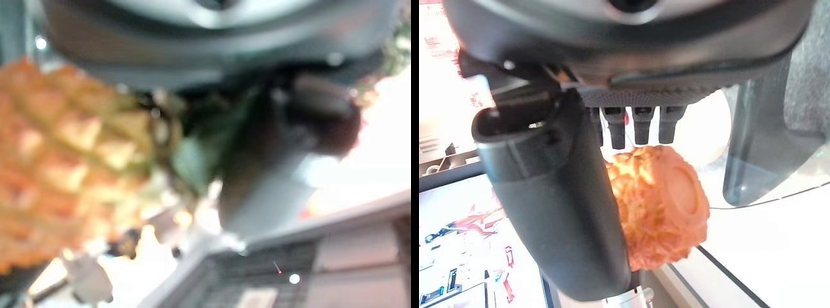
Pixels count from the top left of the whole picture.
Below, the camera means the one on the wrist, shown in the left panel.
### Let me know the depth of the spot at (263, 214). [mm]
72 mm

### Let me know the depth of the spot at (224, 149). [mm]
82 mm

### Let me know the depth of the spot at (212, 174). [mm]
89 mm

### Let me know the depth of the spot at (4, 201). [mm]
88 mm

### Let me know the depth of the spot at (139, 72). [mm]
64 mm

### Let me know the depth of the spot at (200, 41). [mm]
58 mm

